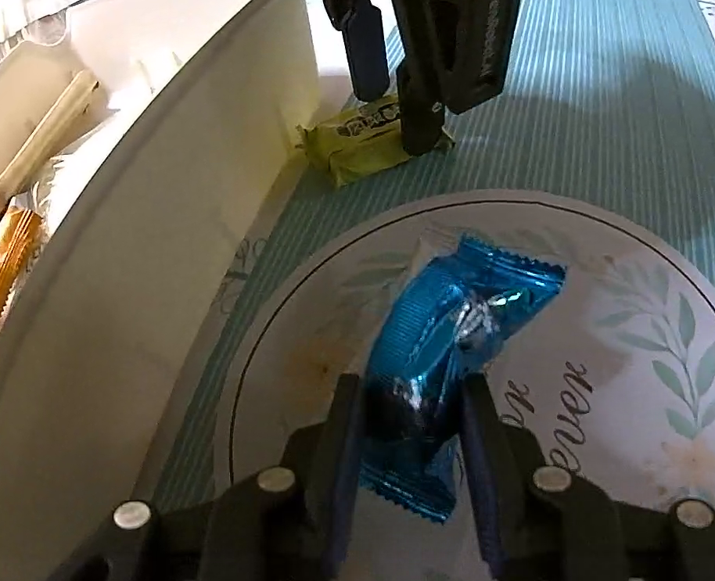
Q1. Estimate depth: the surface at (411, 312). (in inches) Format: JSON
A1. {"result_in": 4.7}

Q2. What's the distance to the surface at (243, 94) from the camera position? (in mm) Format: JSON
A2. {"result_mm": 178}

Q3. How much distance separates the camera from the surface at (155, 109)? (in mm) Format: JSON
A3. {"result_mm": 136}

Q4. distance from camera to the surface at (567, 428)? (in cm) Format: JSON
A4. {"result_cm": 14.7}

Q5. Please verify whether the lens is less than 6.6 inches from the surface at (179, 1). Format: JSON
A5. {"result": false}

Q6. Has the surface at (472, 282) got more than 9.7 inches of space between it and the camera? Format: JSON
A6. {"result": false}

